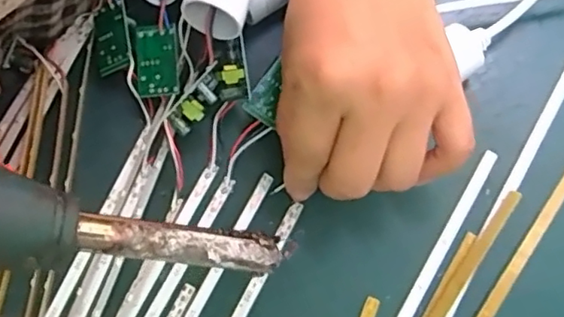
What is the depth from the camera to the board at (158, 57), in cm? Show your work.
Edge pixels: (154, 25), (158, 98)
Physical size parallel to the image plane ≈ 3.7 cm
Size in pixels = sqrt((158 - 154)^2 + (98 - 25)^2) = 73 px
Focal length ≈ 580 px
Depth = focal length * physical size / size in pixels = 580 * 3.7 / 73 = 29.4 cm
